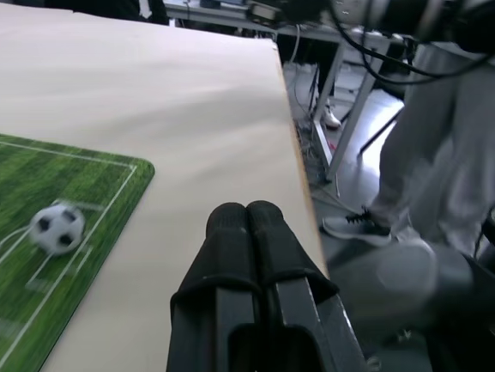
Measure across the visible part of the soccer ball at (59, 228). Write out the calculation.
True size ≈ 2.3 cm
Endpoints: (38, 212), (79, 243)
Size in pixels = √((79 − 38)² + (243 − 212)²) = 51 px
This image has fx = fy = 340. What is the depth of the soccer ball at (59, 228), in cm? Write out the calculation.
Distance = focal length × true size / size in pixels = 340 × 2.3 / 51 = 15.3 cm
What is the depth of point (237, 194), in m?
0.220
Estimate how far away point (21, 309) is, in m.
0.132
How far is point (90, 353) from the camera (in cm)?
12.2
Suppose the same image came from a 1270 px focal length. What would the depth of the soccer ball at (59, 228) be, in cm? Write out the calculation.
Distance = focal length × true size / size in pixels = 1270 × 2.3 / 51 = 57.3 cm
